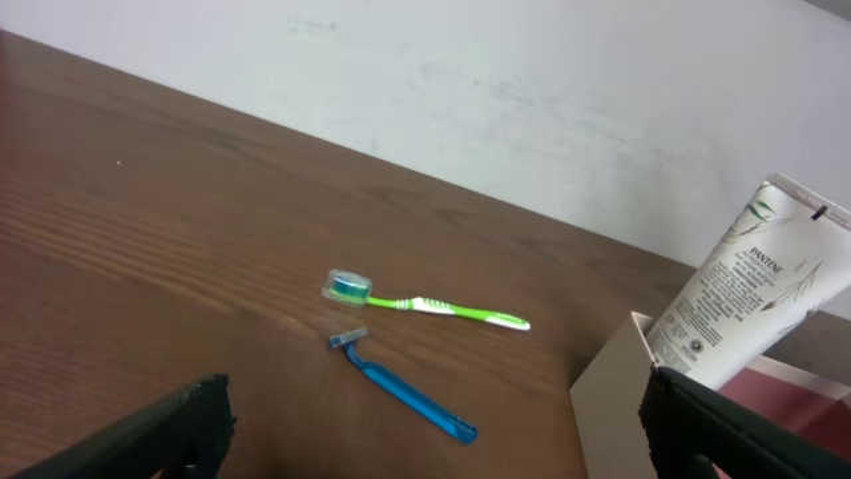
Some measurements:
### Gripper needs to face the blue razor located at (450, 423). What's the shift across and up/down?
0.014 m right; 0.158 m down

### lateral offset of the green toothbrush located at (347, 288) from the gripper fingers?
0.064 m left

### Am I, at my fingertips, closer than 0.4 m to the white tube located at (775, 268)? Reply YES or NO.
YES

### What's the distance to the blue razor located at (450, 423) from the camera position?
0.280 m

